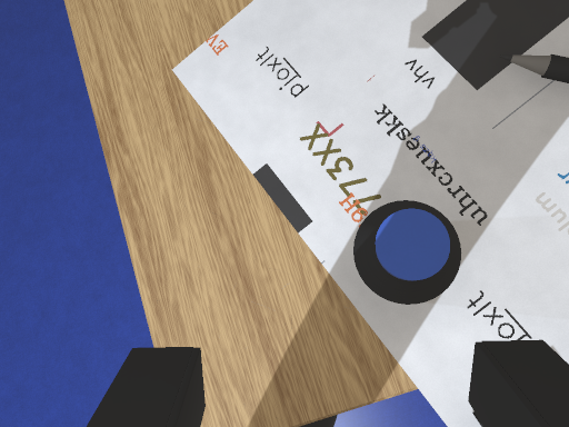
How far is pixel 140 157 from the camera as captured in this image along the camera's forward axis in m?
0.36

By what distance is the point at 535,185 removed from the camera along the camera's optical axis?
292 millimetres

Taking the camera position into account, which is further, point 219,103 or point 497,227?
point 219,103

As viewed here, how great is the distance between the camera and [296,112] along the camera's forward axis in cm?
33.8

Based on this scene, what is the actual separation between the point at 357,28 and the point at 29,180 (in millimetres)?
1495

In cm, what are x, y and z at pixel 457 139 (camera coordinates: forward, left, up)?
(30.8, -12.5, 5.4)

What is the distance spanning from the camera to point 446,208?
30.1 cm

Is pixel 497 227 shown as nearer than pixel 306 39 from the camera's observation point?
Yes

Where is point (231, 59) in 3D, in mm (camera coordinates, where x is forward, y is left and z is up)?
(358, 44, 130)

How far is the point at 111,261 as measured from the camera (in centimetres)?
136.9

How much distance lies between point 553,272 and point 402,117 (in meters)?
0.15

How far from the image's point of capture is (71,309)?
1.37m

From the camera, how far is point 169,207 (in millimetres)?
349

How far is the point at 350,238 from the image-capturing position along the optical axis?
1.025ft

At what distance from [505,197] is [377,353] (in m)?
0.14

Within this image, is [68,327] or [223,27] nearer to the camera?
[223,27]

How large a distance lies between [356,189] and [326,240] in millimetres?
44

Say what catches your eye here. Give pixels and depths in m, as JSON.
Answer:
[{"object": "bottle", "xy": [407, 252], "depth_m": 0.176}]
